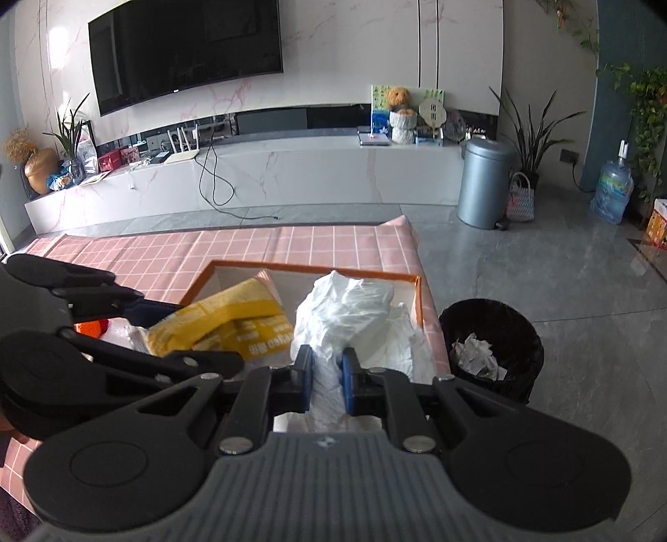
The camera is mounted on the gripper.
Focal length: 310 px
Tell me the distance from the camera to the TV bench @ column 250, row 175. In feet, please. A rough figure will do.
About 5 feet from the camera.
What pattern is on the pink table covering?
It has a grid of pale lines forming squares.
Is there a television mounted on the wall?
Yes, a large black television is mounted on the wall.
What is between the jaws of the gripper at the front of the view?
Crumpled white material
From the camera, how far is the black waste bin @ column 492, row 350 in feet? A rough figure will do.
Close to 2 feet.
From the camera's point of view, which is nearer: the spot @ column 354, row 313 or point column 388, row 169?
The spot @ column 354, row 313, I think.
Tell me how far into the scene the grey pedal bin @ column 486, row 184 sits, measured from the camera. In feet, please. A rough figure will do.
I'd estimate 4 feet.
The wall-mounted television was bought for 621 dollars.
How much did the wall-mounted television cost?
621 dollars
